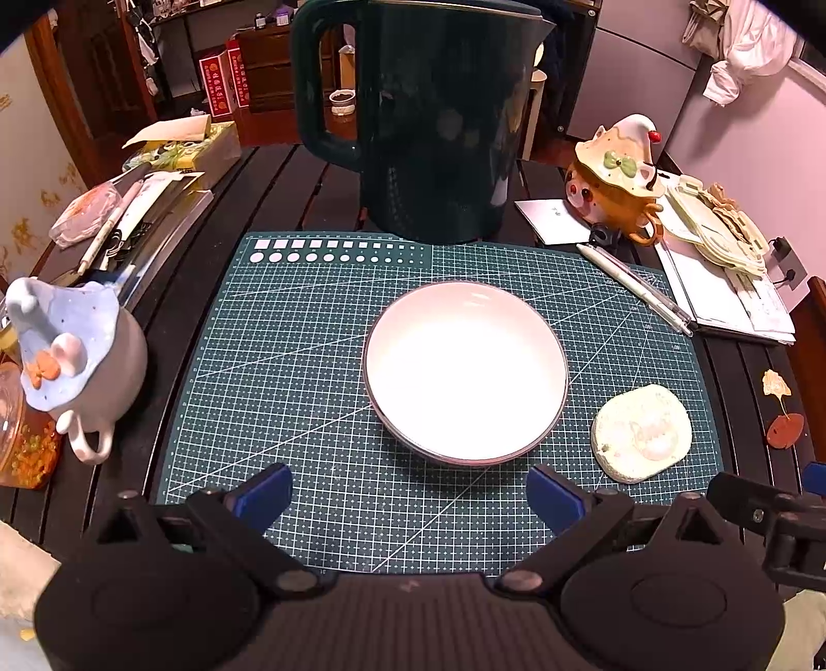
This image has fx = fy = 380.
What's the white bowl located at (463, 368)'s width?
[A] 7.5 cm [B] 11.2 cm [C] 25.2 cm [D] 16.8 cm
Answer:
[B] 11.2 cm
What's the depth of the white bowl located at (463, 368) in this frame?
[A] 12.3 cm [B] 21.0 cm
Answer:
[B] 21.0 cm
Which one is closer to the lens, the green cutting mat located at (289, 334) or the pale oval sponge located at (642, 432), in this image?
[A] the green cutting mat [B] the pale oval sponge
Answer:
[B] the pale oval sponge
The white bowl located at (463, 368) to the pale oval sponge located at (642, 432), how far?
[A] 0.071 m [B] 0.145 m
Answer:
[B] 0.145 m
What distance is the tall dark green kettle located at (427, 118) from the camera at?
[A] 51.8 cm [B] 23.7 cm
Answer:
[B] 23.7 cm
